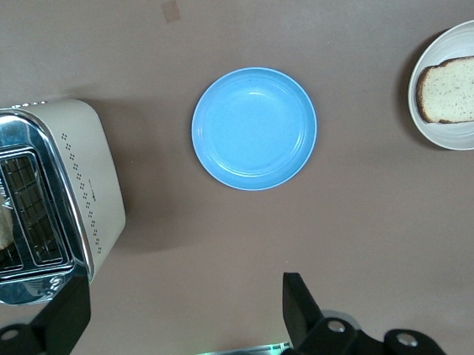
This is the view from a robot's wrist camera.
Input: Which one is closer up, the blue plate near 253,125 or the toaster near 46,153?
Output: toaster
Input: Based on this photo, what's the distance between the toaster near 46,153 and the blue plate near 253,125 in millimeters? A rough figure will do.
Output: 311
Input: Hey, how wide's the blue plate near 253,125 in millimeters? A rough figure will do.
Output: 199
